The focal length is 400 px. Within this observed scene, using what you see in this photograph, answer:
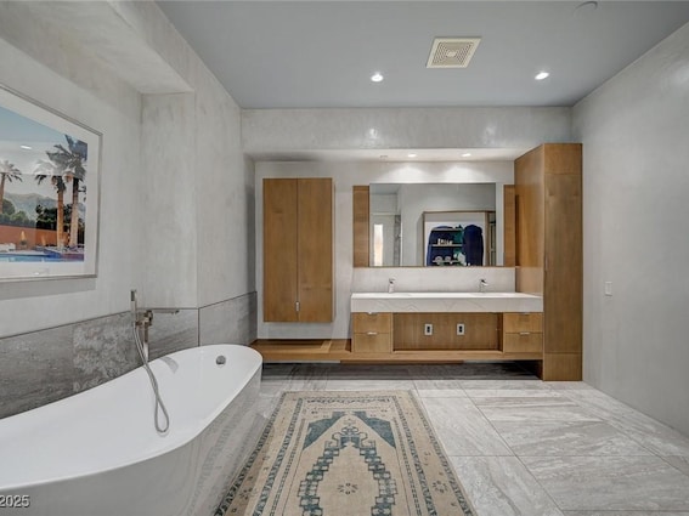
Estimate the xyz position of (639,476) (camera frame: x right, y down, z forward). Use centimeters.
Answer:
(167, 124, 224)

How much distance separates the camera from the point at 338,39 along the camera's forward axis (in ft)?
9.24

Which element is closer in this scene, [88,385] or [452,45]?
[88,385]

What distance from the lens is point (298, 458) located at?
2455 millimetres

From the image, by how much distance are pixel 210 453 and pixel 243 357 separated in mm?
1244

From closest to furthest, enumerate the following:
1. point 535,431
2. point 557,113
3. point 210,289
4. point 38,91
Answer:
point 38,91
point 535,431
point 210,289
point 557,113

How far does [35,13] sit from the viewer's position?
2.04m

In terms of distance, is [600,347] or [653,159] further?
[600,347]

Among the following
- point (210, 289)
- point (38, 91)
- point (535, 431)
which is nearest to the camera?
point (38, 91)

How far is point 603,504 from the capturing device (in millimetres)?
1988

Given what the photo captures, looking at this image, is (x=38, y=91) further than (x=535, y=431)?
No

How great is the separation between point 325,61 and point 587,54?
201 centimetres

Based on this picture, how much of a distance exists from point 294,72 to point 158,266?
191cm

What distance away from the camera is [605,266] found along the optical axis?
11.5 ft

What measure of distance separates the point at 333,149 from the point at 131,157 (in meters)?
1.94

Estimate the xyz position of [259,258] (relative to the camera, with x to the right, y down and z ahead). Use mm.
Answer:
(-990, 0, 4690)

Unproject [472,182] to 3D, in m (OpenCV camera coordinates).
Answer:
(1.47, -0.87, 4.60)

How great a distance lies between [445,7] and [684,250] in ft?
7.36

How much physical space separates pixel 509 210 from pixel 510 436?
104 inches

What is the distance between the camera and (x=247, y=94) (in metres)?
3.79

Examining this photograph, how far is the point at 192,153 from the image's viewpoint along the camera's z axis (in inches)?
120

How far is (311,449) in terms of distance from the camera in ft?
8.39

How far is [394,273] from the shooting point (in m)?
4.63
